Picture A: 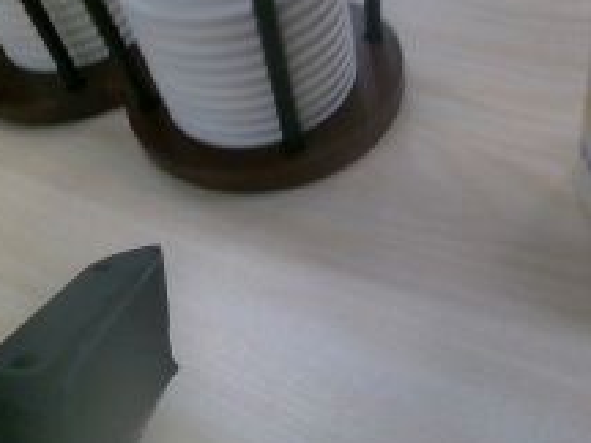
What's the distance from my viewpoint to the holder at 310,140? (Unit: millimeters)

About 204 mm.

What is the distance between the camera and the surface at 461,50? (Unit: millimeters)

About 238 mm.

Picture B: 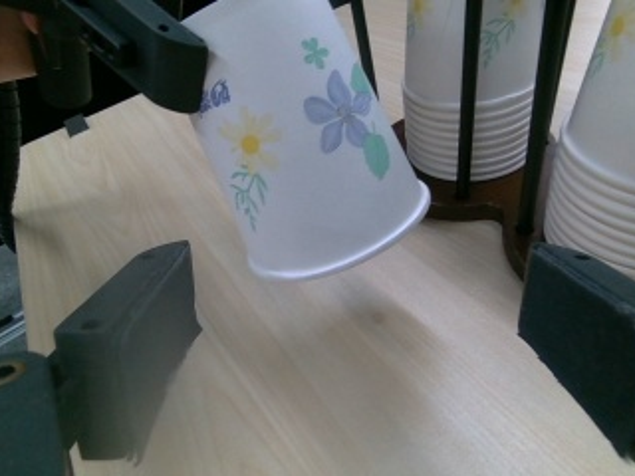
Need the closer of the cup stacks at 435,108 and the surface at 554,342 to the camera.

The surface at 554,342.

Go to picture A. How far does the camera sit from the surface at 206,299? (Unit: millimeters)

About 188 mm.

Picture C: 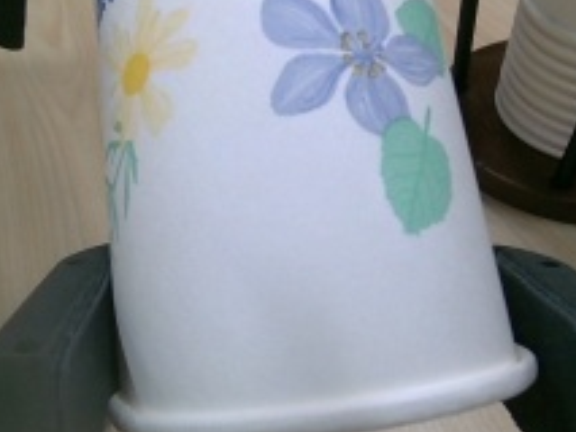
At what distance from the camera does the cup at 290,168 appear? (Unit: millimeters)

About 59 mm.

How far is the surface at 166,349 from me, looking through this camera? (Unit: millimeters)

About 59 mm.

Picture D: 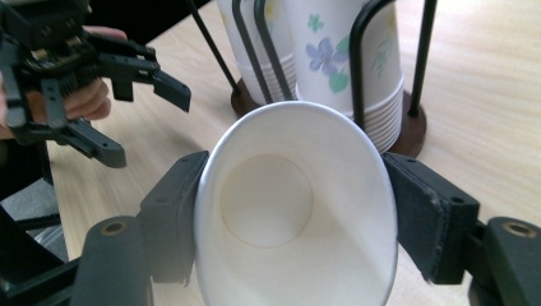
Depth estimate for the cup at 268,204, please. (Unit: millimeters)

About 122 mm.

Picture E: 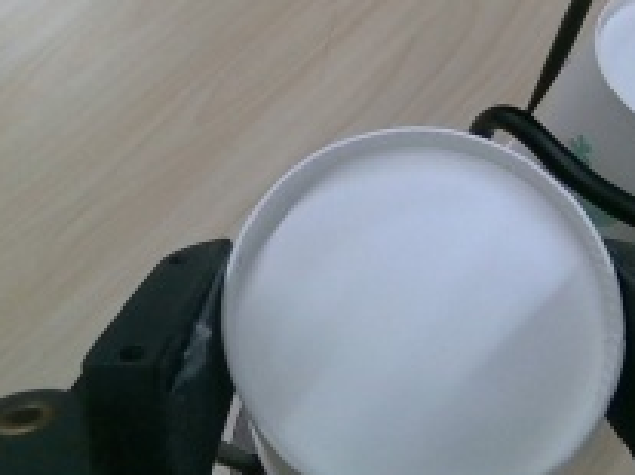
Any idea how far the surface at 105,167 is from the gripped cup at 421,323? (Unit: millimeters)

About 251 mm.

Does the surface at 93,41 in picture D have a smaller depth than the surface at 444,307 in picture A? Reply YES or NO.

NO.

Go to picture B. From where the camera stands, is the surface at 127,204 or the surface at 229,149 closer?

The surface at 229,149.

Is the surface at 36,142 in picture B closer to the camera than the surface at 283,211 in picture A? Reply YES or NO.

NO.

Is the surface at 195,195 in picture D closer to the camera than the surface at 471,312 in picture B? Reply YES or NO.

YES.

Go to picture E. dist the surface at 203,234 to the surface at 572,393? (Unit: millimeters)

About 228 mm.

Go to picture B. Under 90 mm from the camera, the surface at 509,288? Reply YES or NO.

NO.

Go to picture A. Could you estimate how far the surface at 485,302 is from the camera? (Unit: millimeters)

About 169 mm.

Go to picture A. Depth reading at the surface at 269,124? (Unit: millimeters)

About 199 mm.

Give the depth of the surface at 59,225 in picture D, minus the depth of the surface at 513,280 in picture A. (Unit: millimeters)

1102 mm.

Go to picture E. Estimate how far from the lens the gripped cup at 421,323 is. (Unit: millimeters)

About 86 mm.

